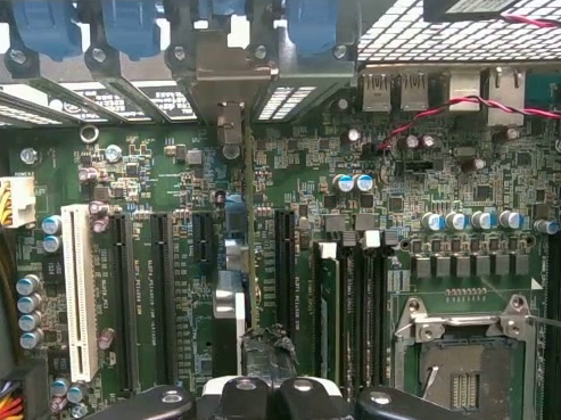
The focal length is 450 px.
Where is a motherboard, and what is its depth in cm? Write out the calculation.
Location: (393, 262)
Opposite edges: (18, 253), (547, 267)
Apparent size = sqrt((547 - 18)^2 + (267 - 253)^2) = 529 px
True size: about 27.3 cm
Depth = focal length * true size / apparent size = 450 * 27.3 / 529 = 23.2 cm
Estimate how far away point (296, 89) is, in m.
0.133
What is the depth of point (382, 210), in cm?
22.8
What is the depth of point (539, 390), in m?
0.239
